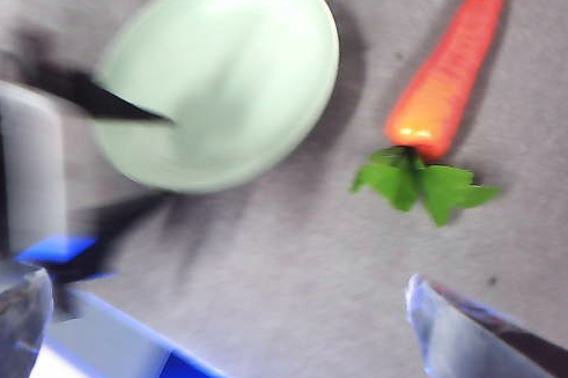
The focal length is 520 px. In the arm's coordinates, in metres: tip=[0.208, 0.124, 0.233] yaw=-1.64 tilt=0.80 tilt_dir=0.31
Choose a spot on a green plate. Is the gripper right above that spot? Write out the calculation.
Green plate: at (230, 54)
Going straight down, the gripper lands at: (357, 348)
Error right in the image ≈ -0.082 m
Error up in the image ≈ 0.231 m
Image right, in the arm's axes = (cos(yaw), sin(yaw)) = (cos(-1.64), sin(-1.64)) = (-0.069, -0.998)
Image up, in the arm's axes = (-sin(yaw), cos(yaw)) = (0.998, -0.069)
Move = error right × image right + error up × image up = -0.082 × (-0.069, -0.998) + 0.231 × (0.998, -0.069) = (0.236, 0.066) m
New position = tip + move = (0.208, 0.124) + (0.236, 0.066) = (0.444, 0.190) m
Distance to move = √(0.236² + 0.066²) = 0.245 m
Lined up (within 0.02 m)? 0.245 ≥ 0.02, so no
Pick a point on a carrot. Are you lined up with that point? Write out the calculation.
Carrot: at (426, 116)
Going straight down, the gripper lands at: (357, 348)
Error right in the image ≈ 0.057 m
Error up in the image ≈ 0.131 m
Image right, in the arm's axes = (cos(yaw), sin(yaw)) = (cos(-1.64), sin(-1.64)) = (-0.069, -0.998)
Image up, in the arm's axes = (-sin(yaw), cos(yaw)) = (0.998, -0.069)
Move = error right × image right + error up × image up = 0.057 × (-0.069, -0.998) + 0.131 × (0.998, -0.069) = (0.127, -0.066) m
New position = tip + move = (0.208, 0.124) + (0.127, -0.066) = (0.335, 0.058) m
Distance to move = √(0.127² + (-0.066)²) = 0.143 m
Lined up (within 0.02 m)? 0.143 ≥ 0.02, so no
